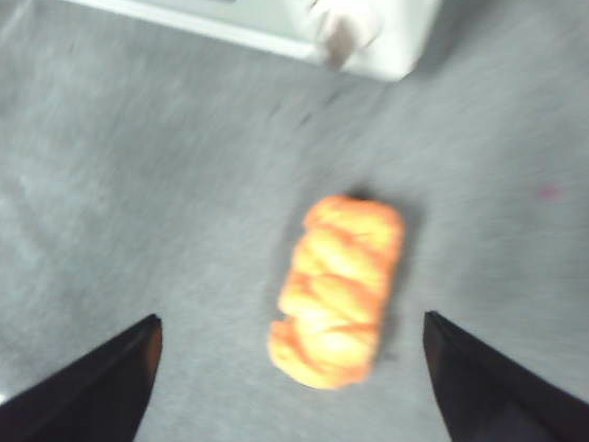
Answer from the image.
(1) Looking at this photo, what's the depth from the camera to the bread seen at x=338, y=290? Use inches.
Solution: Roughly 10.4 inches.
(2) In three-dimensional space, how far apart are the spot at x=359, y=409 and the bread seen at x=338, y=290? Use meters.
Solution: About 0.075 meters.
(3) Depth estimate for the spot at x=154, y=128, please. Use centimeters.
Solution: 36.0 centimeters or so.
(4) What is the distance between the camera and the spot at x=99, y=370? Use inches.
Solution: The camera is 3.6 inches from the spot at x=99, y=370.
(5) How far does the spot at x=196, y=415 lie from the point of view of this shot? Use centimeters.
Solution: Estimated at 30.4 centimeters.
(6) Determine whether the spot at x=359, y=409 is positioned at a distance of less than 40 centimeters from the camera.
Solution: yes
